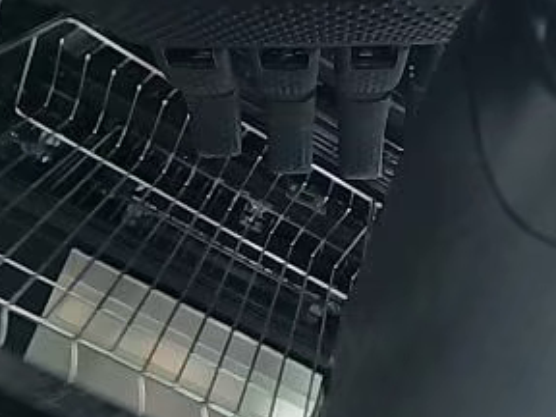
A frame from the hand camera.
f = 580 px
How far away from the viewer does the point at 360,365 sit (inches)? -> 3.3 inches
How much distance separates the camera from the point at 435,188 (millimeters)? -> 64 millimeters
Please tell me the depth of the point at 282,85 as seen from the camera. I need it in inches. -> 5.7 inches
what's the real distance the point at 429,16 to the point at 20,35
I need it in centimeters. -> 43.1 centimeters
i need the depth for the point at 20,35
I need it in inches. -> 17.4 inches
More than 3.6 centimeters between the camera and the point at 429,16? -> yes
